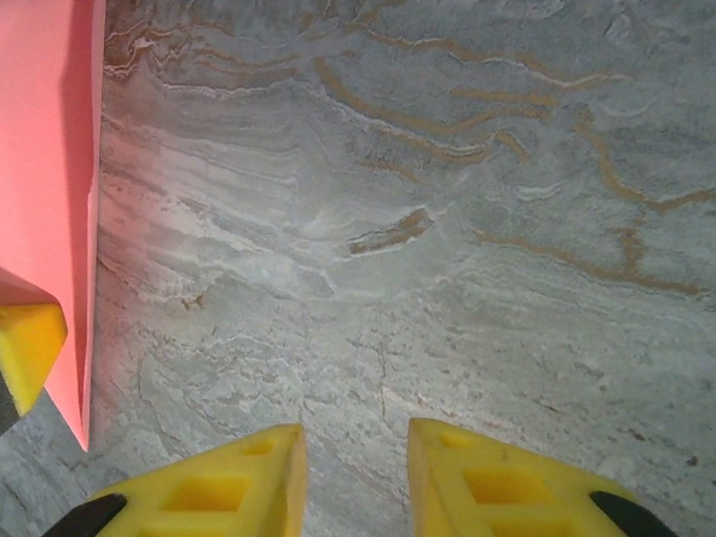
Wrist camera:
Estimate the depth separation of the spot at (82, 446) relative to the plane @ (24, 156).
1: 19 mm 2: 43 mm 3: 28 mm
2: 43 mm
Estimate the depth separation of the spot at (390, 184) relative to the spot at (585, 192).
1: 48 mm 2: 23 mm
2: 23 mm
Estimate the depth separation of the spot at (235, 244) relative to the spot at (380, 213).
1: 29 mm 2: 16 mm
1: 29 mm
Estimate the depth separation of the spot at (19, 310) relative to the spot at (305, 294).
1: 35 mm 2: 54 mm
1: 35 mm
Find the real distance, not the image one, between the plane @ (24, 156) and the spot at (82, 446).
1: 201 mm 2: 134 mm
2: 134 mm
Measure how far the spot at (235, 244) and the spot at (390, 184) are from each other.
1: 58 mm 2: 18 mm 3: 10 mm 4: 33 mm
1: 58 mm
